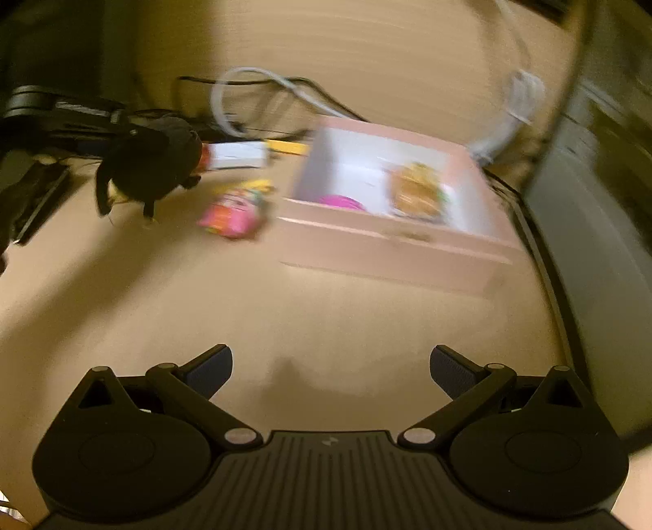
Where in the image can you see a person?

No person in view, so I can't say.

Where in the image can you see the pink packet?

column 232, row 212

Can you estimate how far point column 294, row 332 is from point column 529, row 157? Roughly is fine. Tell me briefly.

Close to 0.42 m.

